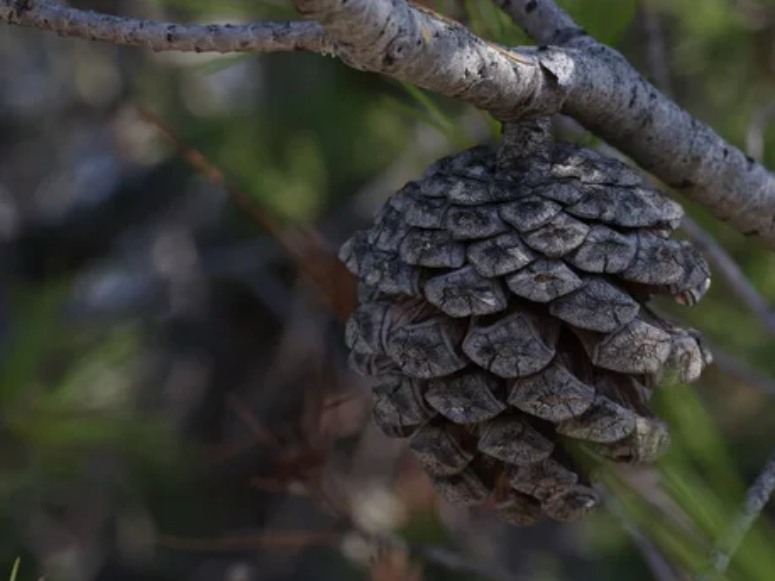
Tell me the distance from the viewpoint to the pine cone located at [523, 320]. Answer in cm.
It's 28.8 cm away.
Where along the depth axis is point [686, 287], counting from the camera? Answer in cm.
Estimated at 29.0 cm.
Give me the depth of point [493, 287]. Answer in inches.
Looks like 11.2 in.
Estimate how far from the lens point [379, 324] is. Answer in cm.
I'd say 29.8 cm.
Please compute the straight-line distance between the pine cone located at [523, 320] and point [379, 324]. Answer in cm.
Roughly 2.9 cm in a straight line.
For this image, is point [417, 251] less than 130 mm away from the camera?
No.
